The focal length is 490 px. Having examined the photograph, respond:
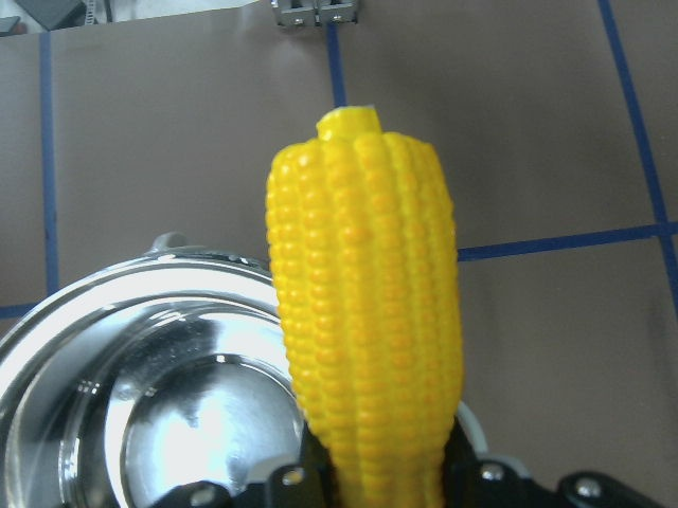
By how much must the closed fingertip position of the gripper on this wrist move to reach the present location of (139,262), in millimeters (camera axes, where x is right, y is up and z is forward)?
(-117, 54, 97)

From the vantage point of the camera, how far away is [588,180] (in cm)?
39.2

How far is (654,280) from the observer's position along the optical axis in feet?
1.24

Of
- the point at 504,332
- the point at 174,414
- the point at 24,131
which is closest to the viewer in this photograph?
the point at 174,414

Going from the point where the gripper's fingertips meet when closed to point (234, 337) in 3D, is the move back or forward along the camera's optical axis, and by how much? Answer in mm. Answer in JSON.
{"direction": "forward", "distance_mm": 155}

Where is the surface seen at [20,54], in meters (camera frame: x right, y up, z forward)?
(-0.272, 0.172, 0.416)

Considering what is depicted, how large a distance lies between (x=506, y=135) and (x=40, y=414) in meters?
0.38

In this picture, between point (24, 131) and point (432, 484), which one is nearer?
point (432, 484)

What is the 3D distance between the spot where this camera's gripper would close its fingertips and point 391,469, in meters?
0.04

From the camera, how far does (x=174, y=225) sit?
0.39 m

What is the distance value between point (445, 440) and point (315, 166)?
8.0 cm

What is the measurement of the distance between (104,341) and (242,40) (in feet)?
0.89

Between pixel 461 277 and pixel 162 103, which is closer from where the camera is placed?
pixel 461 277

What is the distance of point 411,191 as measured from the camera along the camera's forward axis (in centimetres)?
11.8

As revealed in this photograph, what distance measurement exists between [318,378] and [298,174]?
0.05 m

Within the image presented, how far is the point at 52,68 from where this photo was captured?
0.41 metres

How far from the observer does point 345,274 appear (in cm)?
11.5

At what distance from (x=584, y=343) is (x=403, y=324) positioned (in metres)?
0.31

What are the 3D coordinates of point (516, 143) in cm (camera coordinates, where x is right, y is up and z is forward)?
(14.2, 9.1, 39.8)

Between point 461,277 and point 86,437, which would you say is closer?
point 86,437

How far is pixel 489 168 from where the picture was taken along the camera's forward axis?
0.40 meters

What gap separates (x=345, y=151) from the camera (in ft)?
0.39

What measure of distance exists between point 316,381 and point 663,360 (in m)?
0.36

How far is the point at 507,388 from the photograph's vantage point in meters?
0.37

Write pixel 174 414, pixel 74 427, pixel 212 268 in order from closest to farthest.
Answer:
pixel 212 268 → pixel 74 427 → pixel 174 414

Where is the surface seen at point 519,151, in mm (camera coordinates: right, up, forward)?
(145, 84, 397)

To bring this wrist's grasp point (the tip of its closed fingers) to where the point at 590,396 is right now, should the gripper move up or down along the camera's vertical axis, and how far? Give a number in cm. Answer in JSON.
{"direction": "down", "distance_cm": 4.7}
